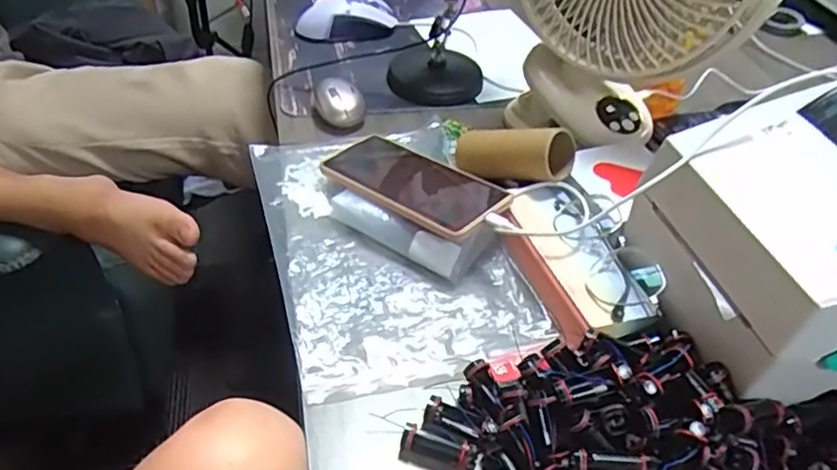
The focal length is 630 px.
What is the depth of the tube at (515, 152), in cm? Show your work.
Endpoints: (453, 157), (575, 154)
Actual span ≈ 10.8 cm
Apparent span = √((575 − 453)² + (157 − 154)²) = 122 px
Depth = focal length × actual span / apparent span = 630 × 10.8 / 122 = 55.8 cm
